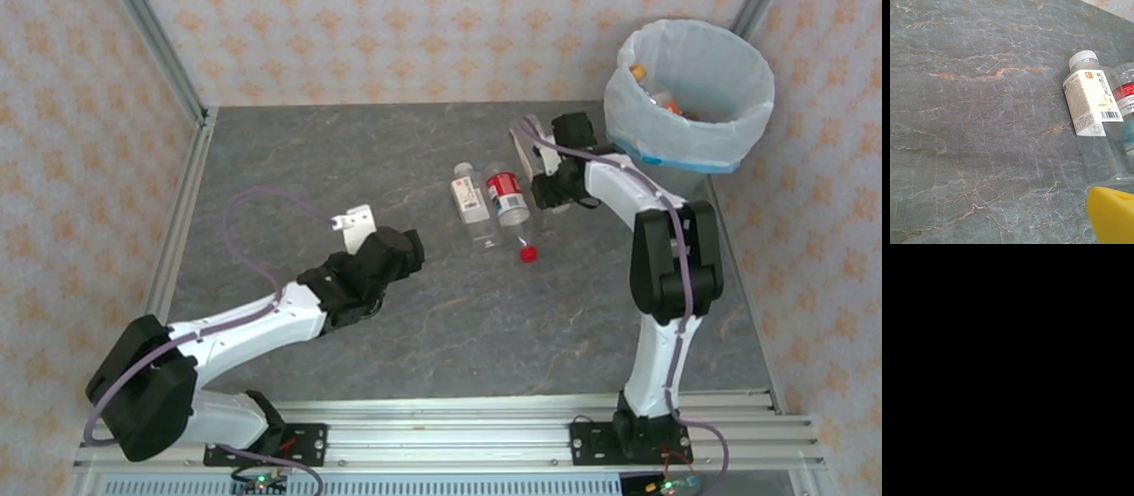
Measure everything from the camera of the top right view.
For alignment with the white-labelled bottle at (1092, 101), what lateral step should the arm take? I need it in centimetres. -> 13.3 centimetres right.
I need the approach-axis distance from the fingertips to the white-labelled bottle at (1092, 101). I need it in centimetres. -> 17.3 centimetres.
